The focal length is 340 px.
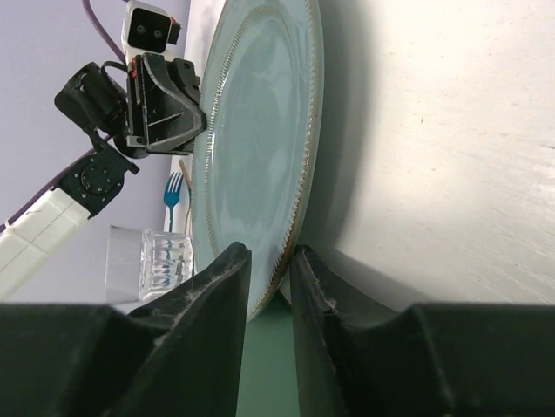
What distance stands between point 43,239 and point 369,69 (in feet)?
1.33

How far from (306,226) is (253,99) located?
99mm

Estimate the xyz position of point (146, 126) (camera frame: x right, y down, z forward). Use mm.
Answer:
(-127, -79, 334)

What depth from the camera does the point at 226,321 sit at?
8.0 cm

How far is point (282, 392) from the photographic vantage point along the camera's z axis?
0.17 metres

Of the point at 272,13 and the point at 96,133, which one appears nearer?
the point at 272,13

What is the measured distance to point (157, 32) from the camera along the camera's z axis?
0.37 meters

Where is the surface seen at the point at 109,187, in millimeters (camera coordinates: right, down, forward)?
(-199, -25, 406)

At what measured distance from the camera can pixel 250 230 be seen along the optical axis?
0.672 feet

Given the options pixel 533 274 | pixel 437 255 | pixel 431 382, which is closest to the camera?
pixel 431 382

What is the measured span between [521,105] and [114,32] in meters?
0.60

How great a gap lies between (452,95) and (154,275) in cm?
31.4

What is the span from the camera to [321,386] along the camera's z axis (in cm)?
6.4

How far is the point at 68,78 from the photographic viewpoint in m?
0.53

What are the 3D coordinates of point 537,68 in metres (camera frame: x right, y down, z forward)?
(0.060, -0.032, 0.078)

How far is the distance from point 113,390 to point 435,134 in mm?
101

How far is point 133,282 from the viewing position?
339mm

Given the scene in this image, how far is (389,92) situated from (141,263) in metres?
0.29

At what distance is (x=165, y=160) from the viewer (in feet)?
2.11

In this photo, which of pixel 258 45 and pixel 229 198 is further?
pixel 229 198

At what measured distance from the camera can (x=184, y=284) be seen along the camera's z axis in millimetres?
94

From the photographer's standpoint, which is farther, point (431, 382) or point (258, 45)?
point (258, 45)

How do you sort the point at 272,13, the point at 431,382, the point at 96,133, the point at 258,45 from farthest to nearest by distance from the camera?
the point at 96,133, the point at 258,45, the point at 272,13, the point at 431,382
